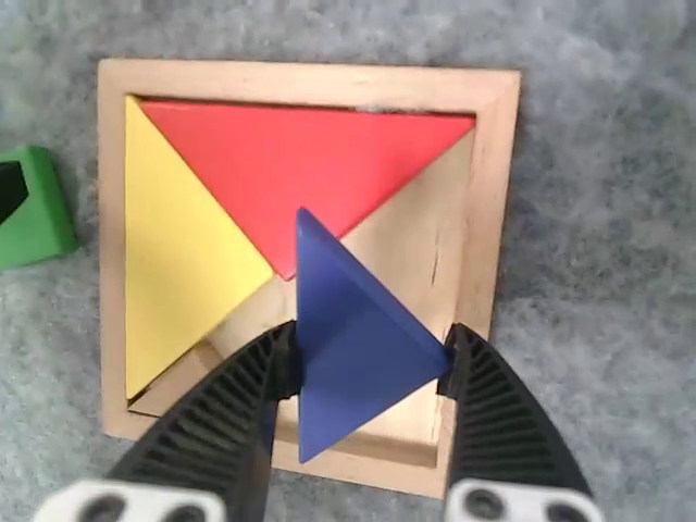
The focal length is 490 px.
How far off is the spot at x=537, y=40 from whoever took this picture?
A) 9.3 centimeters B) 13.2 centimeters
B) 13.2 centimeters
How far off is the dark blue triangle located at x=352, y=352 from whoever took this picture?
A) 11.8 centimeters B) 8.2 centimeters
A) 11.8 centimeters
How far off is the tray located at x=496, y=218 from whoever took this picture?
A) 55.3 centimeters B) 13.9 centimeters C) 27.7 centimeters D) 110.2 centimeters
B) 13.9 centimeters
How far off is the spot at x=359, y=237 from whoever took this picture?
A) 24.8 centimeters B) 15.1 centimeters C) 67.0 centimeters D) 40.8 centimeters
B) 15.1 centimeters
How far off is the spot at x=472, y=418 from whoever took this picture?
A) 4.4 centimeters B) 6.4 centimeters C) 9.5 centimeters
C) 9.5 centimeters
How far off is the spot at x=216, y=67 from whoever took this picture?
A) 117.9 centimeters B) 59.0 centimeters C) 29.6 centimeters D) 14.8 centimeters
D) 14.8 centimeters
